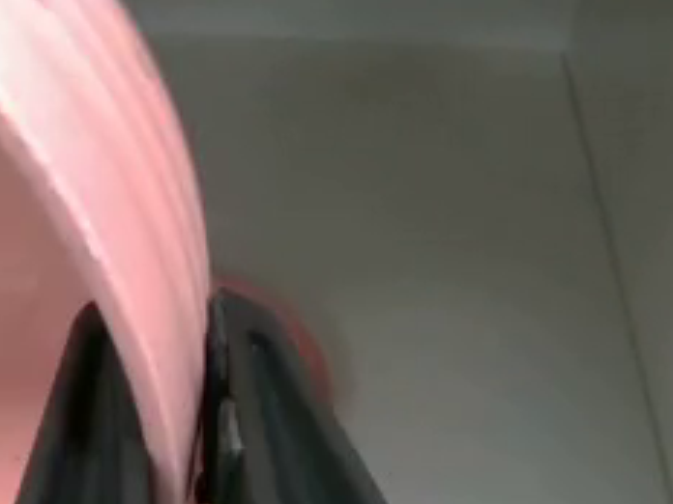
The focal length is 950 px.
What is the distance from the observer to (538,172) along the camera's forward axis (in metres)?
0.549

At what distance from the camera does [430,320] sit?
458 mm

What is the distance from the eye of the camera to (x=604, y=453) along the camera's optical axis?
1.345 feet

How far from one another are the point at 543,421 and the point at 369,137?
20.7 centimetres

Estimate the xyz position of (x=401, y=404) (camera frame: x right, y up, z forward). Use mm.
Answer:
(27, -66, 420)

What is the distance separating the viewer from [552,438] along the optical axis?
0.413m

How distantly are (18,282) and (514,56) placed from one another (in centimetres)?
53.7

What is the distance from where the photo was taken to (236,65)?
2.014 ft

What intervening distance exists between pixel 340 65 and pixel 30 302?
491 mm

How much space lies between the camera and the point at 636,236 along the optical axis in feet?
1.692

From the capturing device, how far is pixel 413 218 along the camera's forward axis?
1.677 feet

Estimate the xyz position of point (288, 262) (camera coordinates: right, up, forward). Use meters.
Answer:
(-0.025, -0.006, 0.482)

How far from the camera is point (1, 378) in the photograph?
5.86 inches

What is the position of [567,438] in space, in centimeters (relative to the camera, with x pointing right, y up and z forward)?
(9.2, -7.8, 41.4)

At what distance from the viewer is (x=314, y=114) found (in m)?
0.578
